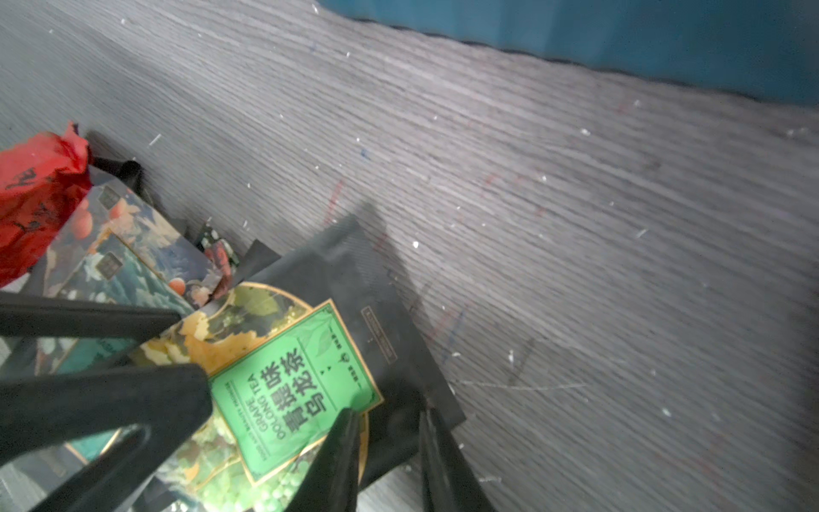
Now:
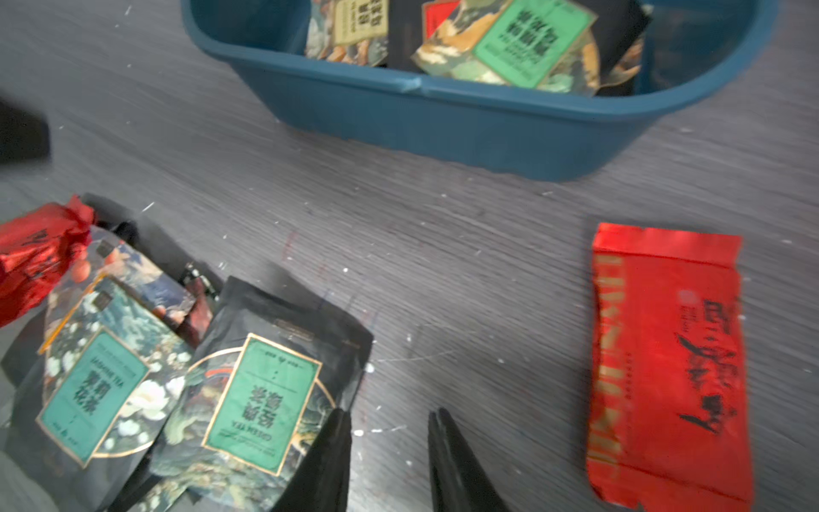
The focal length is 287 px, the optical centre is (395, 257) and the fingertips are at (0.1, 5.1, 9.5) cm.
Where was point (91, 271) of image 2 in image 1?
[94, 225]
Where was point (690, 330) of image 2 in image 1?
out of view
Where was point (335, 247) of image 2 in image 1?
[401, 209]
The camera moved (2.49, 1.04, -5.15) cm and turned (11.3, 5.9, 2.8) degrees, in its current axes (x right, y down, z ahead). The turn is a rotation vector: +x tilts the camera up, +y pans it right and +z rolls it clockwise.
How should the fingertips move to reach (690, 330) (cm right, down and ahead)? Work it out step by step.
Match in image 1: out of view, so can't triangulate
Depth by eye ≈ 11.5 cm
Right of the camera ≈ 11.9 cm
Down from the camera ≈ 2.7 cm
Offset = (right, down, depth) - fingertips = (11.9, 2.7, 11.5) - (0.1, 5.1, 9.5) = (11.8, -2.4, 2.0) cm
Between the fingers? no
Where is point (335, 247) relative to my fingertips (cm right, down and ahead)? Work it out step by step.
Match in image 1: (401, 209)
Lens distortion: small
Without the rotation = (401, 209) rotated by (-11.3, -5.9, -2.8) degrees = (370, 266)
Parallax in x = 370 - 335 = 35 px
Pixels from centre = 370 - 395 = -25 px
Depth = (focal length · move right - pixels from centre · move ahead) / parallax = (287 · 2.49 - (-25) · (-5.15)) / 35 = (714.63 - 128.75) / 35 = 585.88 / 35 = 16.7 cm
Right of the camera = (x - centre x) · depth / focal length = (335 - 395) · 16.7 / 287 = -3.5 cm
Down from the camera = (y - centre y) · depth / focal length = (247 - 257) · 16.7 / 287 = -0.6 cm
Offset = (right, down, depth) - fingertips = (-3.5, -0.6, 16.7) - (0.1, 5.1, 9.5) = (-3.6, -5.7, 7.2) cm
Between the fingers? no
